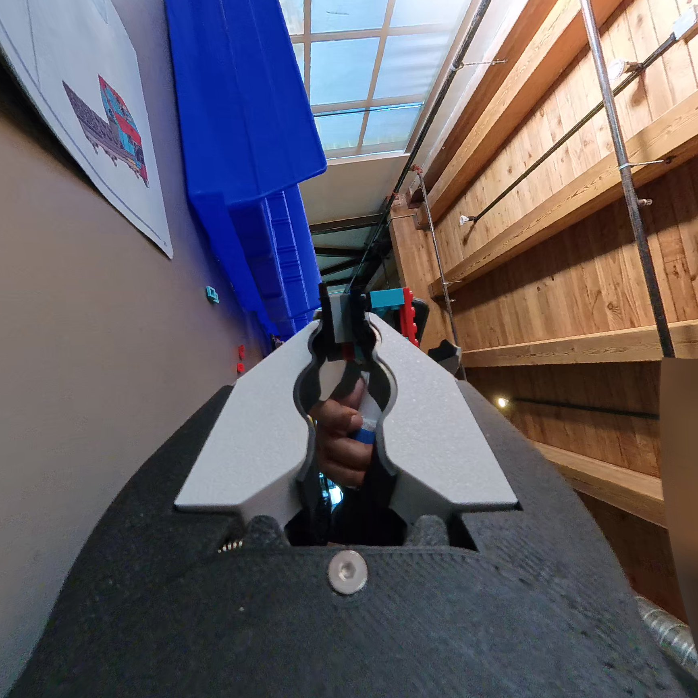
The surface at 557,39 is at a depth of 242.7 centimeters.
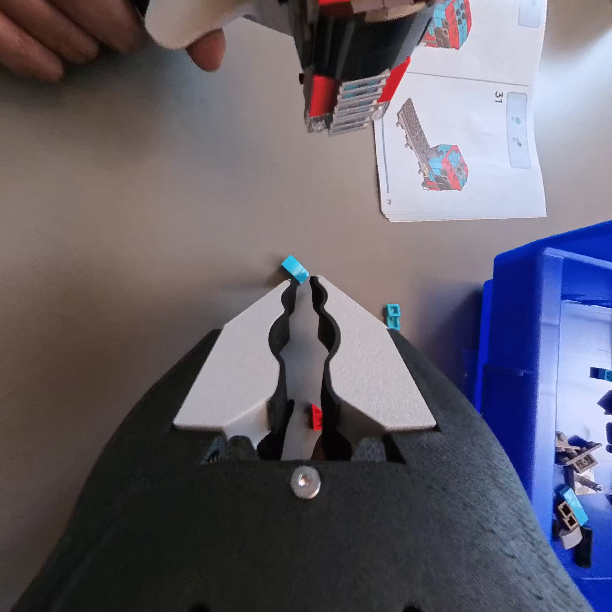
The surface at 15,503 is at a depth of 12.4 centimeters.
